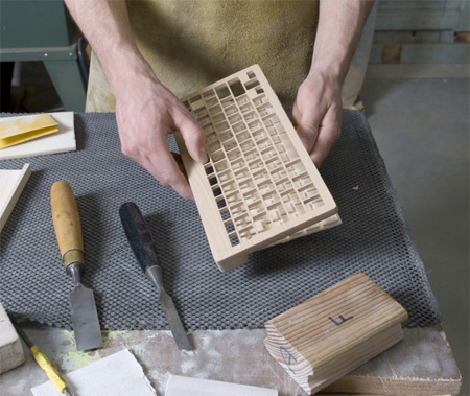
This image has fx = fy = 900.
<question>Which would measure longer end to end, the chisel wooden handle at (67, 223) or the wooden handled chisel at (75, 266)?</question>
<answer>wooden handled chisel</answer>
<question>Judging by the image, how wide do you think the chisel wooden handle at (67, 223) is? In centimetres, please. No need to be exact.</question>
<answer>4</answer>
<question>Compute the norm of the vector from the chisel wooden handle at (67, 223) to the wooden handled chisel at (75, 266). In centimetres, please. No need to be exact.</question>
<answer>9</answer>
<question>Quick one: depth of the chisel wooden handle at (67, 223)? In centimetres, please. No need to be exact.</question>
<answer>136</answer>
